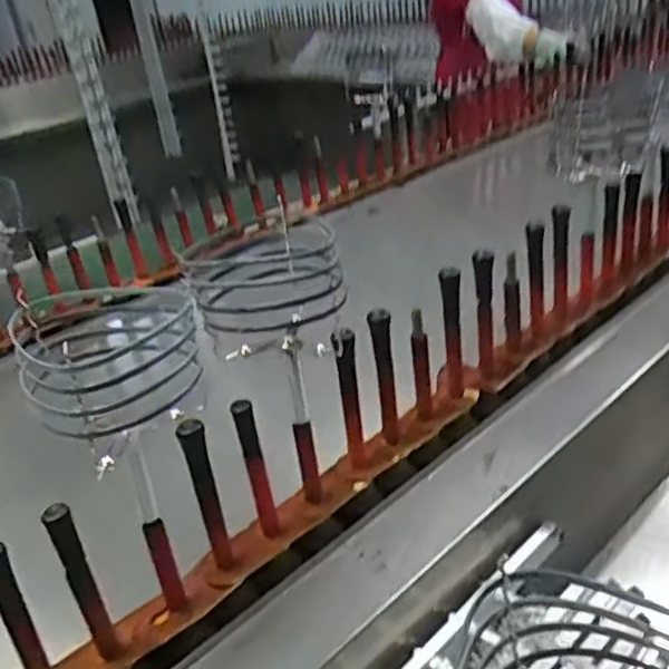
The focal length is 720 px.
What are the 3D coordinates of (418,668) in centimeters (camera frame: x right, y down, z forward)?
(6.9, 27.2, 58.4)

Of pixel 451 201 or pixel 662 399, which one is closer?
pixel 662 399

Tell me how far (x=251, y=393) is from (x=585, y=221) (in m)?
0.456

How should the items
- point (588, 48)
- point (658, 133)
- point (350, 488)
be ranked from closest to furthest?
point (350, 488) < point (658, 133) < point (588, 48)

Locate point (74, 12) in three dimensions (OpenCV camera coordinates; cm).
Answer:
(-82.0, -101.4, 226.0)

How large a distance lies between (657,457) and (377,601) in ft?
1.887

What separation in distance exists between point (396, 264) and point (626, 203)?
68.1cm

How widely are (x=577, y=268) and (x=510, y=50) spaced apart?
1.553 metres

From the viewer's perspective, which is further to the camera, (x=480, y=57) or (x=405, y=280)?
(x=480, y=57)

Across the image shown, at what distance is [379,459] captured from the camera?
0.702 m

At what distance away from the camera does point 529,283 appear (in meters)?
0.820

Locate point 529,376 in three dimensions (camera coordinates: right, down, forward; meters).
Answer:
(0.227, 0.049, 0.836)

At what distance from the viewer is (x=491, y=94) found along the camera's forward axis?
1.792 metres

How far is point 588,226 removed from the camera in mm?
881

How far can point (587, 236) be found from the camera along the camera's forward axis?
89.2cm

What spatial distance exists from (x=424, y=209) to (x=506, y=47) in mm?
999

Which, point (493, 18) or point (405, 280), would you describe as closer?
point (405, 280)

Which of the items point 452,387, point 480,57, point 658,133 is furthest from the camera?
point 480,57

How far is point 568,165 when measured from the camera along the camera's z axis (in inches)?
33.96

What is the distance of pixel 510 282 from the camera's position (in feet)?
2.629

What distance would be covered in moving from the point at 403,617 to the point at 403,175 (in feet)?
3.481

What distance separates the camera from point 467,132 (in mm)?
1870

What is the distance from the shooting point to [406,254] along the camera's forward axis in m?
1.566
